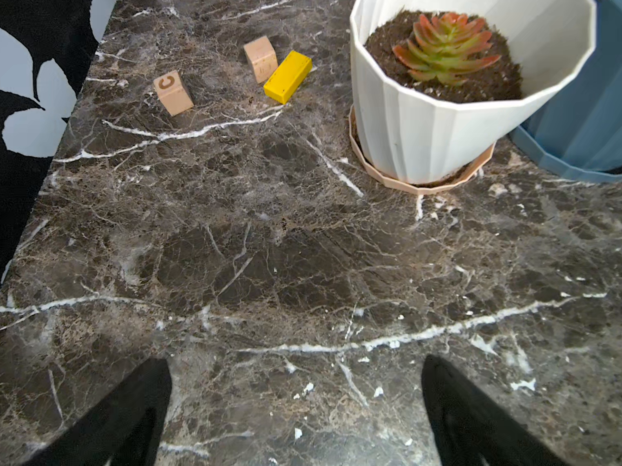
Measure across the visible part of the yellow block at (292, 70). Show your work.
Real span ≈ 6.1 cm
Opposite edges: (272, 98), (303, 55)
Span in pixels = √((303 − 272)² + (98 − 55)²) = 53 px
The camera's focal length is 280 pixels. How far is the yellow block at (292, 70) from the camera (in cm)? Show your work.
Distance from the camera = focal length × real span / span in pixels = 280 × 6.1 / 53 = 32.2 cm
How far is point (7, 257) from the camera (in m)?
0.332
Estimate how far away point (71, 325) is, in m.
0.260
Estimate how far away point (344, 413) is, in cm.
21.2
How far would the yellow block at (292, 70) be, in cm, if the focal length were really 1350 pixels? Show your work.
Distance from the camera = focal length × real span / span in pixels = 1350 × 6.1 / 53 = 155.4 cm
